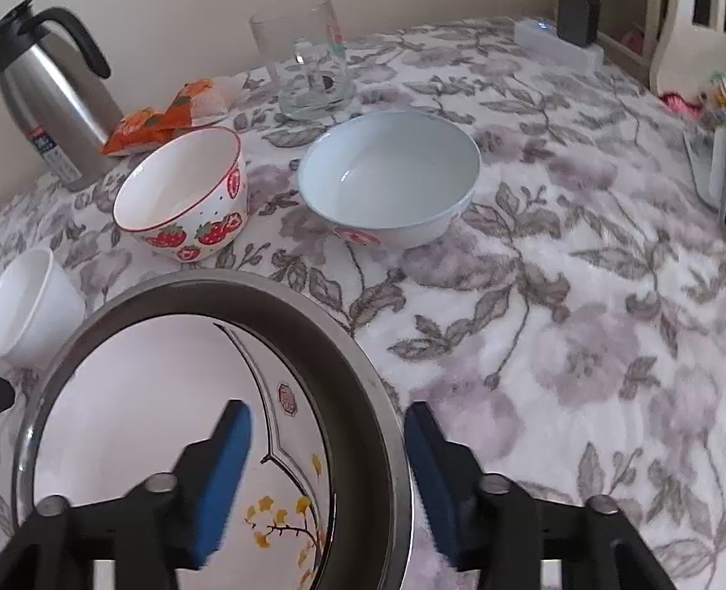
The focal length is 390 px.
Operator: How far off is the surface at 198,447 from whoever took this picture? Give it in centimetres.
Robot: about 8.6 cm
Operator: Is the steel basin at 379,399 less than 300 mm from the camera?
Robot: yep
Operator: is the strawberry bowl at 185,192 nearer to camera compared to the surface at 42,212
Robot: yep
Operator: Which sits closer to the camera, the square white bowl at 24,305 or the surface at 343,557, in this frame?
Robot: the surface at 343,557
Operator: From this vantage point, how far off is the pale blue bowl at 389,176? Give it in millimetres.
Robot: about 260 mm
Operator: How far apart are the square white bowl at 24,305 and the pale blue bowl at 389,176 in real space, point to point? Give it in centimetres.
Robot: about 36.2 cm
